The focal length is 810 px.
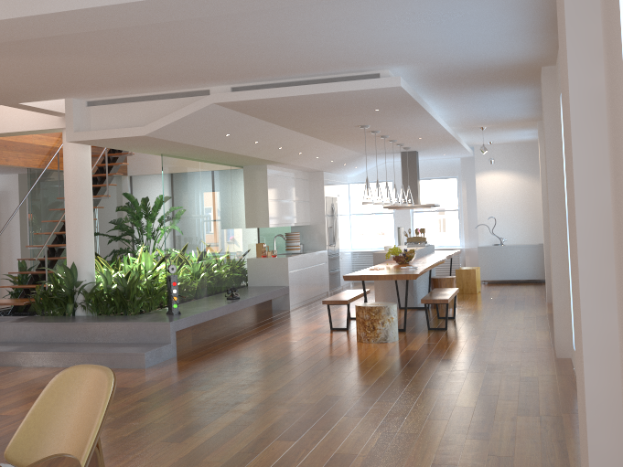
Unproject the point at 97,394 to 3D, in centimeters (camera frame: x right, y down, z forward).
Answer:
(-95, 71, 359)

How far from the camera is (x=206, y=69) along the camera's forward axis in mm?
6939

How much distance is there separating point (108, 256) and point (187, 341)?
356cm

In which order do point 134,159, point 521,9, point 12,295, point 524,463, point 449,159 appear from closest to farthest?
point 524,463 < point 521,9 < point 12,295 < point 134,159 < point 449,159

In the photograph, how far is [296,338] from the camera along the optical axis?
949 cm

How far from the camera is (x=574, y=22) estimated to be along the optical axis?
3060 millimetres

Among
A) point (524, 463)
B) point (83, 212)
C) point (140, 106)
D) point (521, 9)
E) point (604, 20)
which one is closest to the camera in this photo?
point (604, 20)

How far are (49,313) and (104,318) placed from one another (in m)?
0.98

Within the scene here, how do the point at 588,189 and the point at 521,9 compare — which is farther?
the point at 521,9

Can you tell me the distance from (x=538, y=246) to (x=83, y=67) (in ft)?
36.3

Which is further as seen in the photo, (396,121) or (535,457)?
(396,121)

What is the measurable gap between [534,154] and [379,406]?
11.1 metres

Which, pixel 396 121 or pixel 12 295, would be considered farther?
pixel 12 295

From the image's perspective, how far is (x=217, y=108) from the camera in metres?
7.91

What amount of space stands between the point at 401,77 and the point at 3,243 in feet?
28.5

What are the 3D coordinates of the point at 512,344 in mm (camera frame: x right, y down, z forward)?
(2074, 1139, 8554)

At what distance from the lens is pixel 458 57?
6.94 metres

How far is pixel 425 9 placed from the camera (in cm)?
527

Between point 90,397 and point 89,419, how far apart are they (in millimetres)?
117

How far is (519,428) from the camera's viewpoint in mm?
5242

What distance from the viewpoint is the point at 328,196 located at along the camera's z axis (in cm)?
1530

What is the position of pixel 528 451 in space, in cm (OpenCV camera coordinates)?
(123, 124, 474)

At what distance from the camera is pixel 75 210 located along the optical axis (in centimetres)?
937
